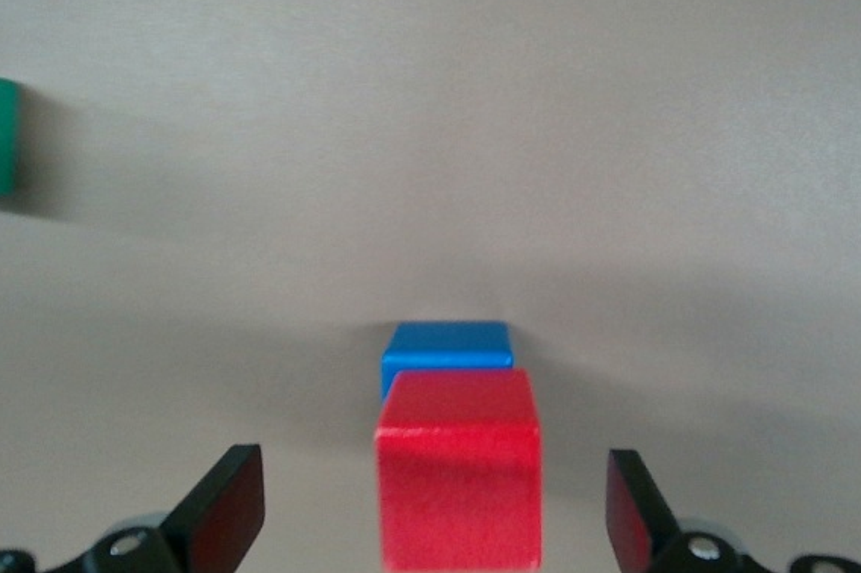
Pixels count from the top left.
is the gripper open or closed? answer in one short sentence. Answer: the gripper is open.
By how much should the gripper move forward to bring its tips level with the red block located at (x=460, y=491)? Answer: approx. 8 millimeters
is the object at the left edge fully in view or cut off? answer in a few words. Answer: cut off by the edge
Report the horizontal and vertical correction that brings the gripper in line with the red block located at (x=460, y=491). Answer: 5 millimeters to the right, 13 millimeters down
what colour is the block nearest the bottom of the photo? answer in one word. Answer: red
